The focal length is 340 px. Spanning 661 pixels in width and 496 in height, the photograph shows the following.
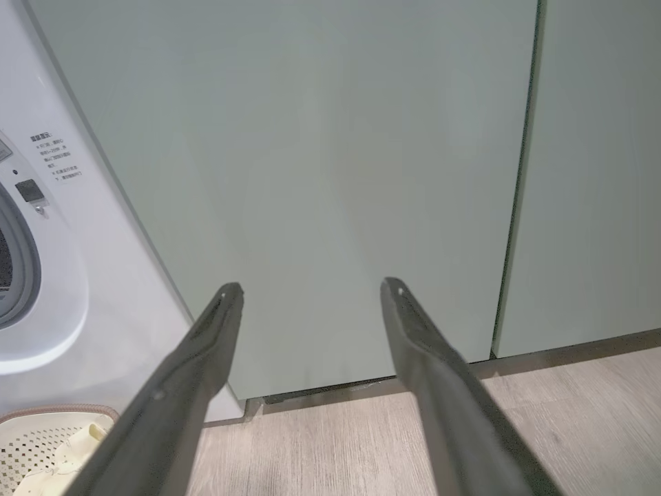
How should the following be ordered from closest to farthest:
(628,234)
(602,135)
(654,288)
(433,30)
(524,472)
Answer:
(524,472) → (433,30) → (602,135) → (628,234) → (654,288)

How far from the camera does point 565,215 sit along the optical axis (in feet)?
1.332

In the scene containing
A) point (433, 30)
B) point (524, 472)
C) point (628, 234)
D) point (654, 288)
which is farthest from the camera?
point (654, 288)

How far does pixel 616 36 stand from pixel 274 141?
33.0cm

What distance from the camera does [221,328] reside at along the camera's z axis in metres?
0.086

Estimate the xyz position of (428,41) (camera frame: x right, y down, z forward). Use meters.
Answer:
(0.085, -0.180, 0.293)

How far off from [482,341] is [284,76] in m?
0.462

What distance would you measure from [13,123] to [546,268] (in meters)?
0.618

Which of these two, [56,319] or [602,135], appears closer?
[602,135]

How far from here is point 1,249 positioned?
1.268 ft

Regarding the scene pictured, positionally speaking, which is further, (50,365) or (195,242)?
(50,365)

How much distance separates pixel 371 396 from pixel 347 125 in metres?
0.491

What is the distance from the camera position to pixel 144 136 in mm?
307

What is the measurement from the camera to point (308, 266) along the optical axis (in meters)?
0.410

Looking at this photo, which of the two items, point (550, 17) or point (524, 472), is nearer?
point (524, 472)

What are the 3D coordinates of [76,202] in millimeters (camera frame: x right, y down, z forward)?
(-270, -48, 335)

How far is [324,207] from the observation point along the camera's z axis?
36.9 cm

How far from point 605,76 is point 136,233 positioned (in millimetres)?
506

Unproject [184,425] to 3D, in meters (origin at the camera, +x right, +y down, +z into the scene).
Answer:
(-0.029, 0.036, 0.065)

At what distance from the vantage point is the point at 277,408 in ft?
2.032

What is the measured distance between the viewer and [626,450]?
479 mm

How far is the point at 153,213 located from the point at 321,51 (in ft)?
0.774

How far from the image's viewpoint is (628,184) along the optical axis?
1.283 feet
